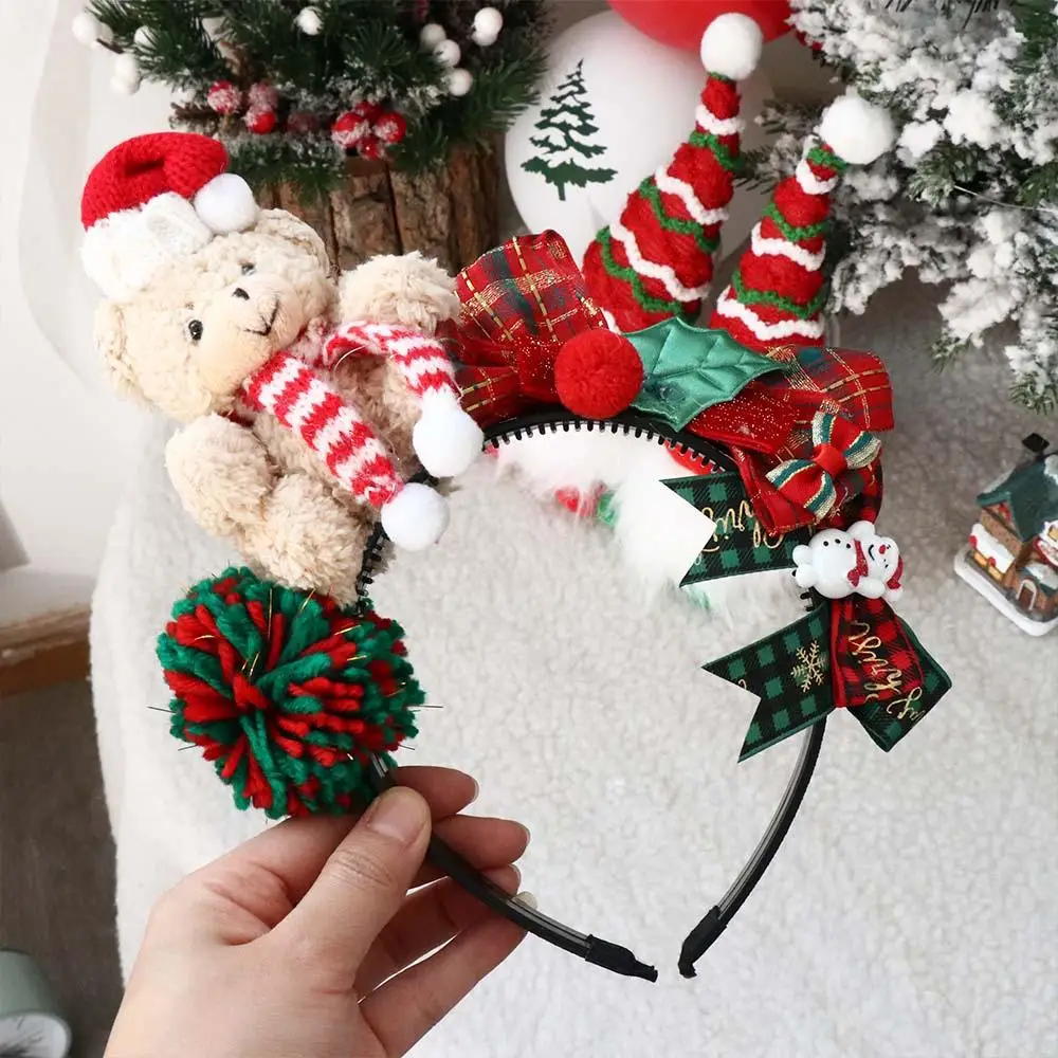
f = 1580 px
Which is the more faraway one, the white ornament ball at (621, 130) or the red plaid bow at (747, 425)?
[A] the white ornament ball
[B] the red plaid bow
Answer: A
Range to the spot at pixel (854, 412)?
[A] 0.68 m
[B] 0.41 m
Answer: B
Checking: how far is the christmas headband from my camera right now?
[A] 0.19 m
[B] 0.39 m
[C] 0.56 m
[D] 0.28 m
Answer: B
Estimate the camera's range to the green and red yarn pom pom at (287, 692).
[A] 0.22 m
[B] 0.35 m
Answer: B
